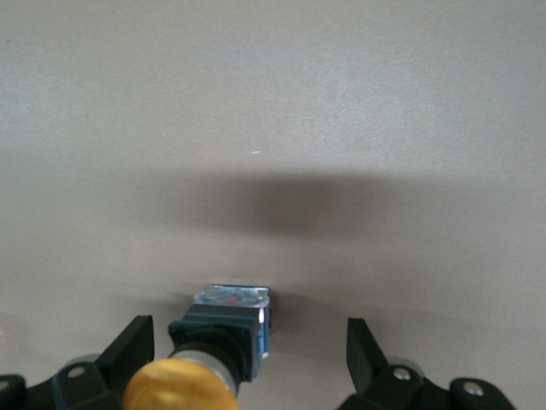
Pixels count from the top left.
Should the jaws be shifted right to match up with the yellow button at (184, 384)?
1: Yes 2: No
2: No
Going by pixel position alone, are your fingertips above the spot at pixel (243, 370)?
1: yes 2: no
1: yes
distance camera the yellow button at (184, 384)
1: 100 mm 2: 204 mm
1: 100 mm
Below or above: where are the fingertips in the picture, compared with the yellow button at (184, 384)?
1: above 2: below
1: above
